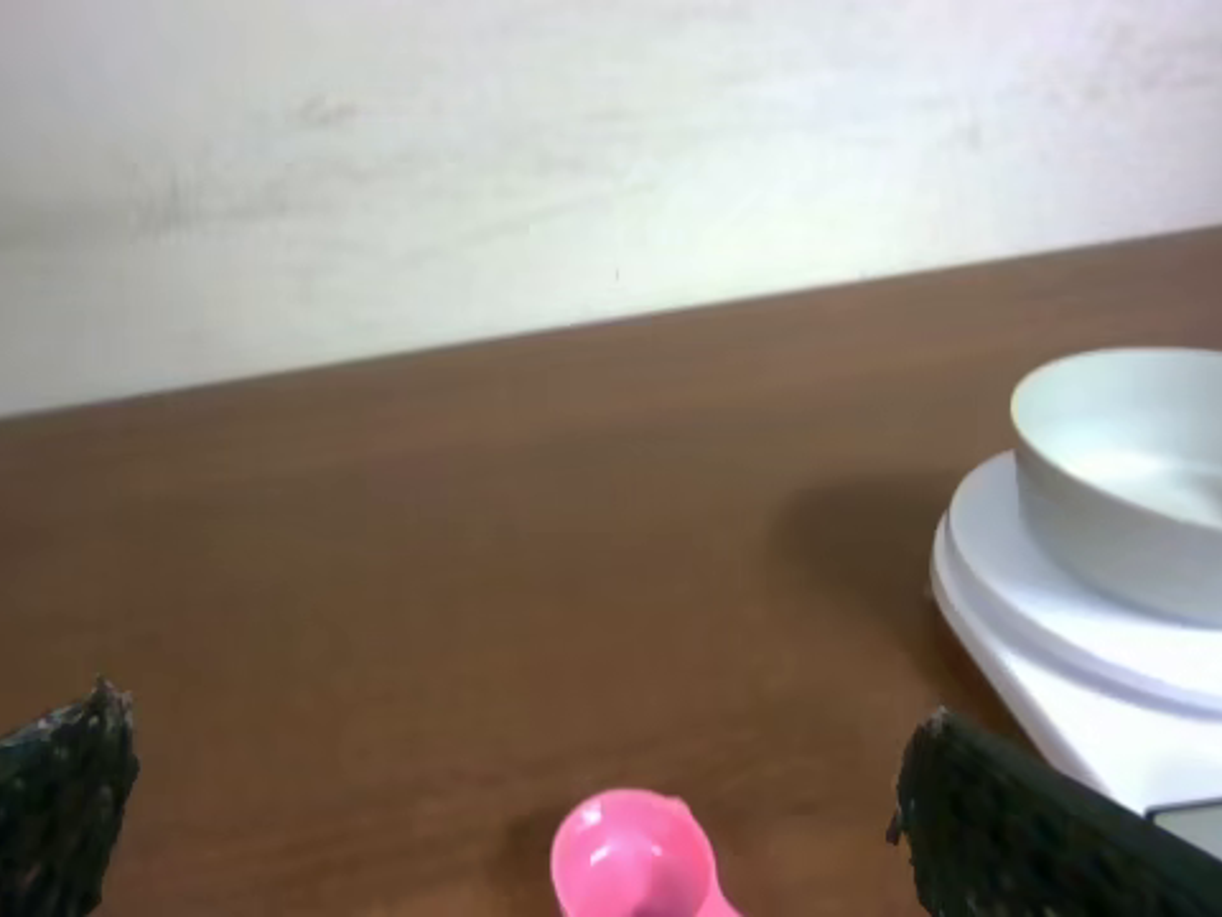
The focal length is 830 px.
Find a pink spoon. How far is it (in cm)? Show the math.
Pixel: (635, 862)
Edges: (553, 853), (711, 853)
Size in the image = 711 - 553 = 158 px
Physical size ≈ 4.5 cm
Depth = focal length × physical size / size in the image = 830 × 4.5 / 158 = 23.6 cm
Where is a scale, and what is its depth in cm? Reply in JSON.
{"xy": [1182, 714], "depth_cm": 25.0}
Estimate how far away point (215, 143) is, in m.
0.533
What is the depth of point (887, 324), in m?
0.570
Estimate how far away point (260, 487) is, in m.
0.476
